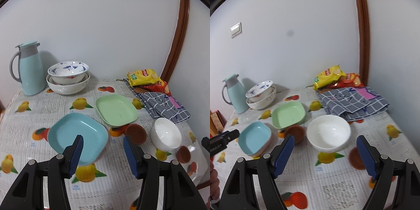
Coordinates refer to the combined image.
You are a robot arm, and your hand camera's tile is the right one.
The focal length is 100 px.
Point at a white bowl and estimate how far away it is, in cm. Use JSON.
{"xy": [329, 131], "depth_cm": 32.0}
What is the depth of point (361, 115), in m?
0.36
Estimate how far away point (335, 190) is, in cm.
18.9
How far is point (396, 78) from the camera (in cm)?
39.0
